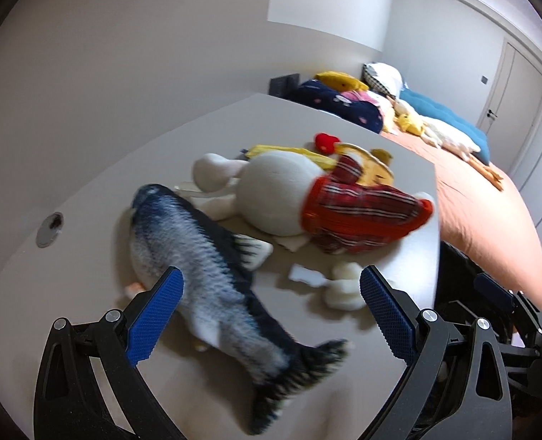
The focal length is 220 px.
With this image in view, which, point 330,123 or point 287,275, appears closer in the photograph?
point 287,275

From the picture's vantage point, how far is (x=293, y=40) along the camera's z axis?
51.5 centimetres

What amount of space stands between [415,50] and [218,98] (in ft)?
9.36

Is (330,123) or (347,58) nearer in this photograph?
(330,123)

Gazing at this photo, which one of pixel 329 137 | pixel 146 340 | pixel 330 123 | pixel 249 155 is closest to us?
pixel 146 340

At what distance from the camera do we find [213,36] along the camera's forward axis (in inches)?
12.31

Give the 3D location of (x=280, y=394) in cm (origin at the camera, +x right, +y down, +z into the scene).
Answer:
(0.6, 11.6, 11.2)

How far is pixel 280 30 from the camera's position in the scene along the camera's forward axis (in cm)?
44.0

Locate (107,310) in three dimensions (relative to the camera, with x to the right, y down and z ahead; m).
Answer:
(-0.160, 0.090, 0.158)

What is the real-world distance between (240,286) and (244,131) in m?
0.32

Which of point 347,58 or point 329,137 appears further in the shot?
point 347,58

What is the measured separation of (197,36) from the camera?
284 mm

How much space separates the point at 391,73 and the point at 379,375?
2.15 m

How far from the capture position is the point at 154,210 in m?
0.18

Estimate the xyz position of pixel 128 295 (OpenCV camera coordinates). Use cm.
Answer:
(-12.7, 6.9, 15.9)

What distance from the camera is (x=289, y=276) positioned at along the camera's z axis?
0.682 ft

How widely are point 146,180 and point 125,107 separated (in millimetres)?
137

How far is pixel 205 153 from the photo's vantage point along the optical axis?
1.088ft

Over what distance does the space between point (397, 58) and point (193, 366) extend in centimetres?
315.8

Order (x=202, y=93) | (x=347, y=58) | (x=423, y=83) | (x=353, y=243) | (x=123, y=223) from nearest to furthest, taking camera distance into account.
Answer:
(x=353, y=243)
(x=123, y=223)
(x=202, y=93)
(x=347, y=58)
(x=423, y=83)

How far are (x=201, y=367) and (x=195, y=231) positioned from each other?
11.3 cm

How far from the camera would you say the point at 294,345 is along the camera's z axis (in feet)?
0.42

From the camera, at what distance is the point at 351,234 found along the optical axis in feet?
0.62
